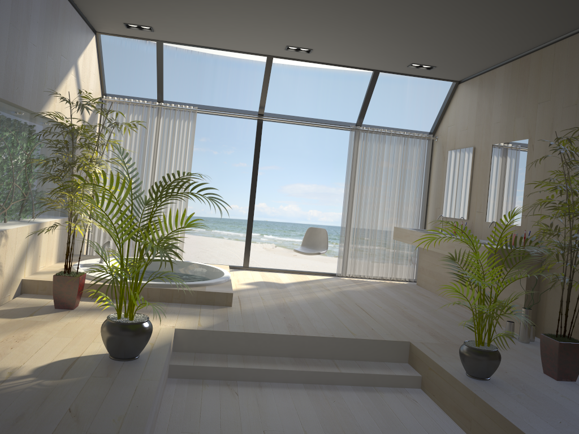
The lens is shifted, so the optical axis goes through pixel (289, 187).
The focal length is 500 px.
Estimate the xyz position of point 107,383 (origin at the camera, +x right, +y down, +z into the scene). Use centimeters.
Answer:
(-95, 102, 260)

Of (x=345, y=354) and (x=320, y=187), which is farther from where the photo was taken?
(x=320, y=187)

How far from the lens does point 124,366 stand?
2.86 metres

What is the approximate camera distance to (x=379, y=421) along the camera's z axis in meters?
3.07

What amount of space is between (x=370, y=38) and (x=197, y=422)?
394 centimetres

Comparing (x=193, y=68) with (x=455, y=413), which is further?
(x=193, y=68)

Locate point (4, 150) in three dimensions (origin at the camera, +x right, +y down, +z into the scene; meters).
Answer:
(-2.18, -0.28, 3.82)

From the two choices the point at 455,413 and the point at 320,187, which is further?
the point at 320,187

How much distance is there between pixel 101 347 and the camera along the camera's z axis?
3137 mm

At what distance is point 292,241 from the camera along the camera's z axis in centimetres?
1713

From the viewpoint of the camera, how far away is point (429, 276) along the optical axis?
257 inches

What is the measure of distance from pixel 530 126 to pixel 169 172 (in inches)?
168

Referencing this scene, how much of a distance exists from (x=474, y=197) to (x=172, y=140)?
12.6ft

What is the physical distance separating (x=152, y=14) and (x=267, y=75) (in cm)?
174

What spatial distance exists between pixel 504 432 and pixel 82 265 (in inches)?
163

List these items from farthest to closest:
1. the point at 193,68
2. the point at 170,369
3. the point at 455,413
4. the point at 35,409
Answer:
1. the point at 193,68
2. the point at 170,369
3. the point at 455,413
4. the point at 35,409

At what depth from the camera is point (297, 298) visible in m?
5.22

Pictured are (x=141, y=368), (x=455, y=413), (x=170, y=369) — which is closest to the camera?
(x=141, y=368)

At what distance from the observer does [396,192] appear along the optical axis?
7.00m

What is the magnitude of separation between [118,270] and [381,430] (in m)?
1.80

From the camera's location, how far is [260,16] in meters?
4.83

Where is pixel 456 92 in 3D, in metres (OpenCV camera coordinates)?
(2.19, -1.24, 6.59)

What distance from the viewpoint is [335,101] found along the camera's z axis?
17.2 metres
